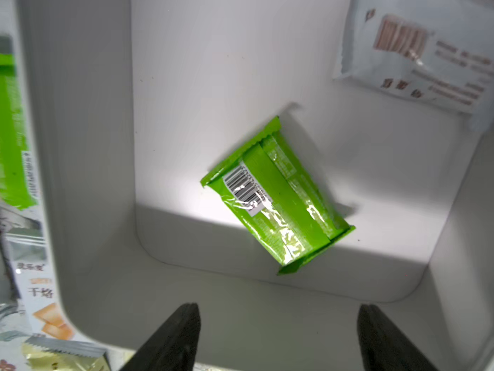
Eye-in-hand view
**Question:** The grey box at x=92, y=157, left of the hand or right of it?
**Answer:** The grey box? left.

**Question:** For the TCP to reach the white packet at x=436, y=43, what translation is needed in the TCP frame in centimetres?
**Answer:** Travel 6.5 cm right, 9.2 cm up and 5.2 cm forward.

**Question:** How far from the tips of my gripper is the green packet at x=277, y=197 in centimetres?
**Answer:** I'd put it at 5.3 cm.

**Question:** Wrist camera view: which way, up or down, to aim the gripper at the grey box?
**Answer:** Up.

**Question:** How far is the grey box beyond where the jaws currently end, along the gripper axis in centimetres?
**Answer:** 3.6 cm along the approach axis.

